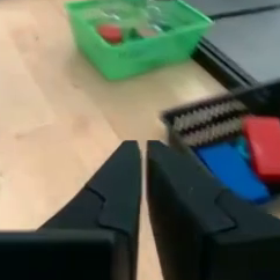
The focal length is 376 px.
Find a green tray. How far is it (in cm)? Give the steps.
Location: (137, 28)
Edge pixels: (78, 43), (209, 18)
Apparent span = sqrt((209 - 78)**2 + (43 - 18)**2) = 133 px
Real span ~ 16.5 cm
Distance from the camera = focal length * real span / apparent span = 376 * 16.5 / 133 = 46.6 cm
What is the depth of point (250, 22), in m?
2.44
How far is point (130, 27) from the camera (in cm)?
47.5
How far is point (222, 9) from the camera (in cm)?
254.1
